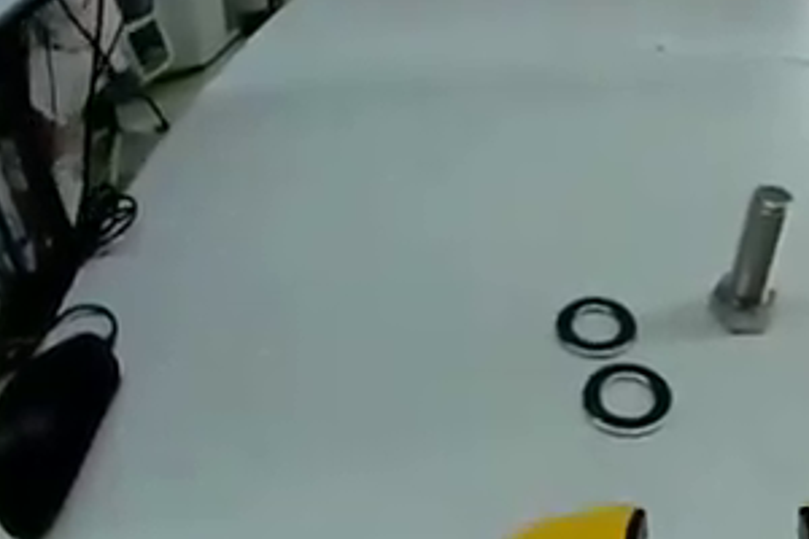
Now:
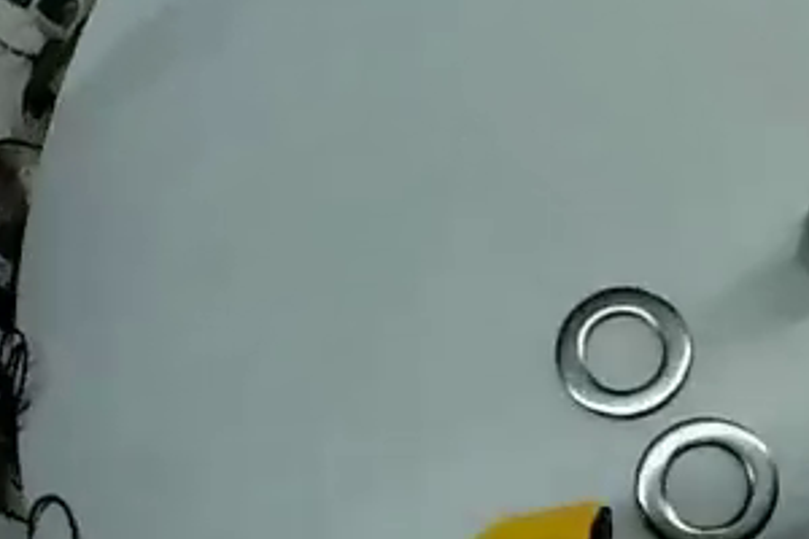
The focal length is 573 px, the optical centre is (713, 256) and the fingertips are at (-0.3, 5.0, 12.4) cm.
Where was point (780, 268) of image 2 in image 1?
[697, 309]
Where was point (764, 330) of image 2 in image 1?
[681, 337]
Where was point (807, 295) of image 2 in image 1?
[711, 326]
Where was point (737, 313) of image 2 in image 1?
[666, 326]
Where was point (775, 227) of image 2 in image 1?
[699, 293]
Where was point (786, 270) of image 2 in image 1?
[700, 311]
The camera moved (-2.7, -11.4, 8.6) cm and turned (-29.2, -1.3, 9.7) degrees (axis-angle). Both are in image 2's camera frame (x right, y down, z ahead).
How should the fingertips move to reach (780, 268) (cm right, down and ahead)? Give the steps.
In image 1: (697, 309)
Lens distortion: small
Without the rotation = (697, 309) rotated by (29.2, 1.3, -9.7) degrees = (693, 5)
Shift in y = 5 - 268 = -263 px
Pixels from centre = 5 - 256 = -251 px
Depth = (focal length * move down - pixels from centre * move ahead) / shift = (573 * (-11.4) - (-251) * 8.6) / (-263) = (-6532.2 - (-2158.6)) / (-263) = -4373.6 / (-263) = 16.6 cm
Right of the camera = (x - centre x) * depth / focal length = (780 - 713) * 16.6 / 573 = 1.9 cm
Down from the camera = (y - centre y) * depth / focal length = (268 - 256) * 16.6 / 573 = 0.3 cm
From the fingertips = (right, down, depth) - fingertips = (1.9, 0.3, 16.6) - (-0.3, 5.0, 12.4) = (2.2, -4.7, 4.2) cm
Would closing now pinch that exact spot? no
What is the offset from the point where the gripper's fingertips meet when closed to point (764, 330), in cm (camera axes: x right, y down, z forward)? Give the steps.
In image 1: (681, 337)
Lens distortion: small
Without the rotation = (681, 337) rotated by (29.2, 1.3, -9.7) degrees = (681, 39)
Shift in y = 39 - 330 = -291 px
Pixels from centre = 39 - 256 = -217 px
Depth = (focal length * move down - pixels from centre * move ahead) / shift = (573 * (-11.4) - (-217) * 8.6) / (-291) = (-6532.2 - (-1866.2)) / (-291) = -4666 / (-291) = 16.0 cm
Right of the camera = (x - centre x) * depth / focal length = (764 - 713) * 16.0 / 573 = 1.4 cm
Down from the camera = (y - centre y) * depth / focal length = (330 - 256) * 16.0 / 573 = 2.1 cm
From the fingertips = (right, down, depth) - fingertips = (1.4, 2.1, 16.0) - (-0.3, 5.0, 12.4) = (1.7, -2.9, 3.6) cm
Would closing now pinch that exact spot? no
